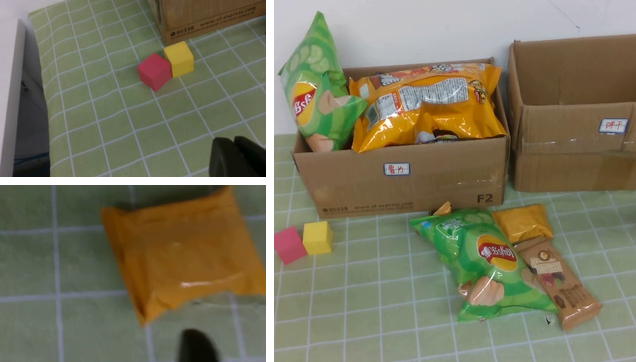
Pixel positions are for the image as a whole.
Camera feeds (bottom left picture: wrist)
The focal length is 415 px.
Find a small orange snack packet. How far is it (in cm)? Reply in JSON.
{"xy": [188, 251], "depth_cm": 21.6}
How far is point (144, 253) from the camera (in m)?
0.218
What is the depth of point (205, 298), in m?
0.233
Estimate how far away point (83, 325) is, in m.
0.228
